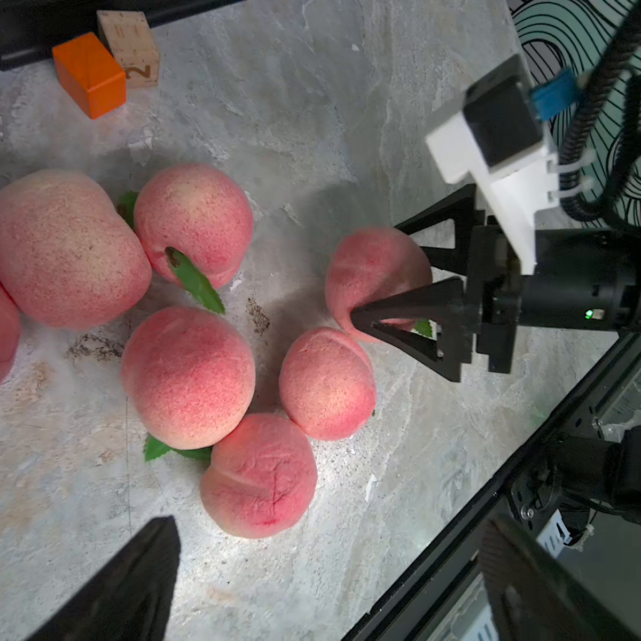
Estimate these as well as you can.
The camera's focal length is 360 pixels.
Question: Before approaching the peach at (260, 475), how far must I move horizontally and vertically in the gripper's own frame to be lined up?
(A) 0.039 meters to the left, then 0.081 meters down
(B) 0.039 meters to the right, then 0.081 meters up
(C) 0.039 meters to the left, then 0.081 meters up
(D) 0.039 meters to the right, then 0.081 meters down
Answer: (A)

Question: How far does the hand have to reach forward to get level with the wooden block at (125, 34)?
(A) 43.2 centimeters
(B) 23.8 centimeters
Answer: (B)

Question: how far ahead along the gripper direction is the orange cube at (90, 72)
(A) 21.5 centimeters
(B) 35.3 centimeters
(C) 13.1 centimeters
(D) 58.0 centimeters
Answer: (A)

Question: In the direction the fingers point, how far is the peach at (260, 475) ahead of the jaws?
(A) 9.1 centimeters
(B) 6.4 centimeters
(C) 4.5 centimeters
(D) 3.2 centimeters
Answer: (A)

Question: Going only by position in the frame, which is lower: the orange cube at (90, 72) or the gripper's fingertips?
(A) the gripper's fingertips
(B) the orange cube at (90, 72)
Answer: (A)

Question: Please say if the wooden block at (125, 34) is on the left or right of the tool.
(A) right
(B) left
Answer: (B)

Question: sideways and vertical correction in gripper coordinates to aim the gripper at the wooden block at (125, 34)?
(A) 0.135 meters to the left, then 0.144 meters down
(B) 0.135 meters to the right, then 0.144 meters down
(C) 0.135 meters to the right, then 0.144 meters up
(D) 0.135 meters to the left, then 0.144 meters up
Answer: (D)

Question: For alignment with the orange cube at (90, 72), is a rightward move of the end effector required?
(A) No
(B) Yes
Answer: (A)

